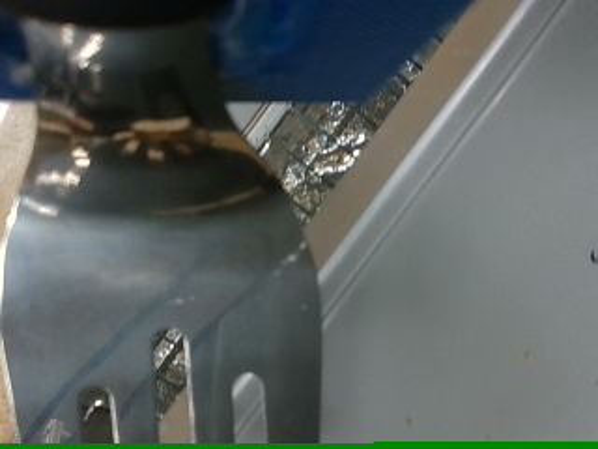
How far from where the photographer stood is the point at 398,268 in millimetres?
171

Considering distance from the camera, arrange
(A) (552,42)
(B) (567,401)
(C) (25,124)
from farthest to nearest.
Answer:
(C) (25,124)
(B) (567,401)
(A) (552,42)

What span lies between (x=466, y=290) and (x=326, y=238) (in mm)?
46

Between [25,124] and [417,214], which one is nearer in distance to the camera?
[417,214]

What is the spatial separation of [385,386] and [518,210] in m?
0.067

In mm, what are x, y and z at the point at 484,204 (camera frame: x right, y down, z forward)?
(53, -5, 172)

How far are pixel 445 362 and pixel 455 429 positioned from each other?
0.076ft

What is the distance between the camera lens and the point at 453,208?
0.170 meters

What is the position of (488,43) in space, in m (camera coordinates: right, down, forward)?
(0.053, -0.052, 0.167)

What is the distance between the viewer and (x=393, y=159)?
0.171 meters

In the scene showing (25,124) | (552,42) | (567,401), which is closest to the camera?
(552,42)

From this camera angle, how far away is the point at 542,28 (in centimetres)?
16.6

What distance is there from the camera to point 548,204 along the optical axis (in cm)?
17.5

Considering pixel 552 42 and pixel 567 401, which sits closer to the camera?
pixel 552 42

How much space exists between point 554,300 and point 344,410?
7.4 centimetres

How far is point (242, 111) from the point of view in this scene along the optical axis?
326 millimetres

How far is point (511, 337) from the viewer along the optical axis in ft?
0.592

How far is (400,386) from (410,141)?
75 millimetres

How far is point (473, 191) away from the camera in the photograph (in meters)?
0.170

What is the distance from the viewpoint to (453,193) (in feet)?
0.556

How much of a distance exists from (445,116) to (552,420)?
0.105m

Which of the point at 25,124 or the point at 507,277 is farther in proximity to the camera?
the point at 25,124

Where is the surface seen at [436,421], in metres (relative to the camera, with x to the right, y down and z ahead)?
(0.040, 0.063, 0.181)
